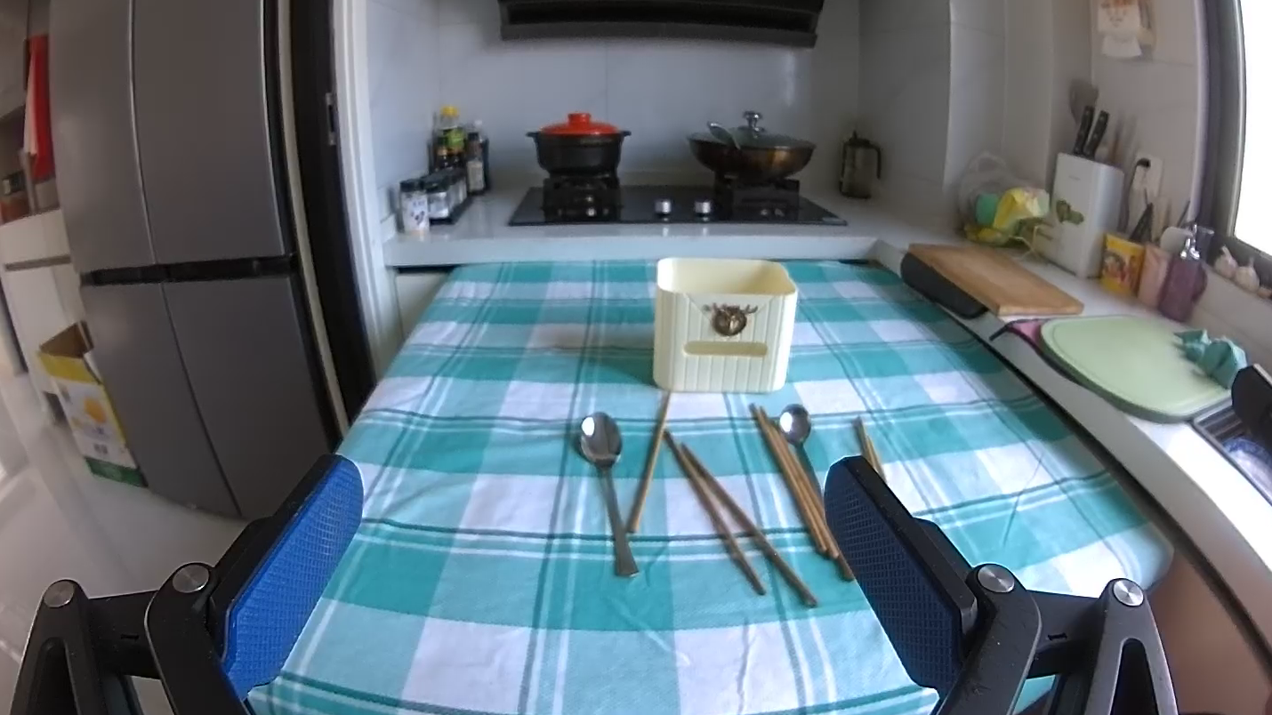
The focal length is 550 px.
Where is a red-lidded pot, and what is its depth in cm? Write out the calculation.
Pixel: (583, 146)
Edge pixels: (536, 145), (622, 142)
Span in pixels = √((622 − 536)² + (145 − 142)²) = 86 px
Physical span ≈ 20.3 cm
Depth = focal length × physical span ÷ span in pixels = 550 × 20.3 ÷ 86 = 129.8 cm
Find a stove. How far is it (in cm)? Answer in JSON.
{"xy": [568, 197], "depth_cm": 127.2}
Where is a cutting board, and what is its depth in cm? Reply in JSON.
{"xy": [984, 274], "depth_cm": 77.5}
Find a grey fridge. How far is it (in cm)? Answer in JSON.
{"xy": [168, 149], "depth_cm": 91.3}
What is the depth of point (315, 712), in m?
0.25
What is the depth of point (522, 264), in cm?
105.8
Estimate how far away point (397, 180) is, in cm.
114.8
